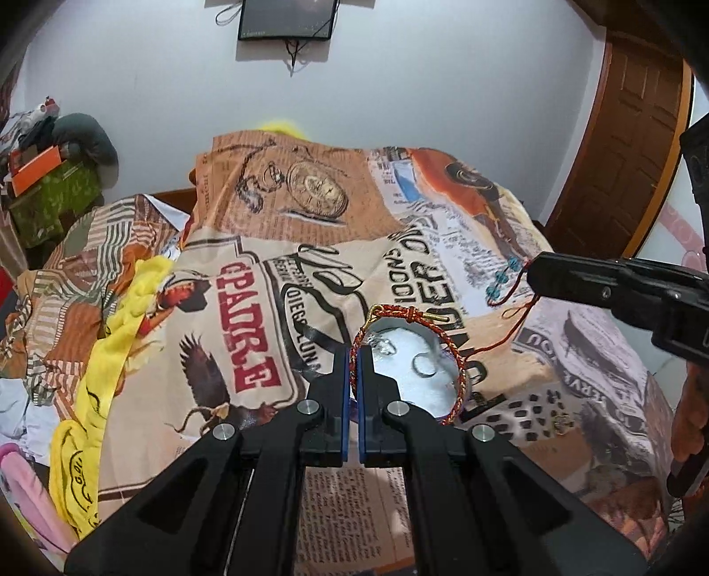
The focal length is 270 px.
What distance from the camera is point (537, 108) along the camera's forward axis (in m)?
1.201

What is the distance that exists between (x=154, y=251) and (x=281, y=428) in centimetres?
75.9

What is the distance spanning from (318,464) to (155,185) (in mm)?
1572

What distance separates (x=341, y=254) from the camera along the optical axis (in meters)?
0.367

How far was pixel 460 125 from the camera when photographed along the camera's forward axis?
1.268m

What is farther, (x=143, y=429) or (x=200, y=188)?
(x=200, y=188)

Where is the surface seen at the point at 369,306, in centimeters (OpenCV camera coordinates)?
(1.3, 2.0, 25.9)

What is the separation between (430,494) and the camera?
0.151ft

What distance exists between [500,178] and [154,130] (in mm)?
2094

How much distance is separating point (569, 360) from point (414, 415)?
252 mm

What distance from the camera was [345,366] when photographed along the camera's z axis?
104 mm

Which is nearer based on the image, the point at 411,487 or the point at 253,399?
the point at 411,487

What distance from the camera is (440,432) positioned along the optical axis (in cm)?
6.7

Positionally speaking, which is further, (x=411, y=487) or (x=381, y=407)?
(x=381, y=407)

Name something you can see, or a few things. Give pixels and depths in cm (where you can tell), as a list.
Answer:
- red-gold bracelet (458, 367)
- bedspread (265, 275): 25.8 cm
- tin (411, 377): 19.8 cm
- beaded cord (503, 275)
- monitor (286, 17)

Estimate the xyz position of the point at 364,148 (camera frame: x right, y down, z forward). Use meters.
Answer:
(0.044, -0.712, 1.285)

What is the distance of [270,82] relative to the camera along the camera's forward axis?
93.3cm

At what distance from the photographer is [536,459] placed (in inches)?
5.16
